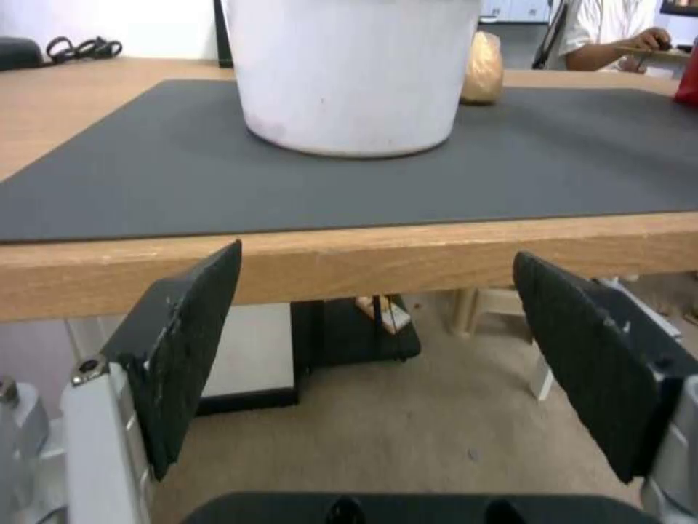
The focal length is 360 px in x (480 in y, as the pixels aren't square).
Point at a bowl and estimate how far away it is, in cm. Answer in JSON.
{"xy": [349, 73], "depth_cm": 24.5}
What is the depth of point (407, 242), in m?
0.20
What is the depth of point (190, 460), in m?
0.98
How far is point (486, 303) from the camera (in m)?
1.43
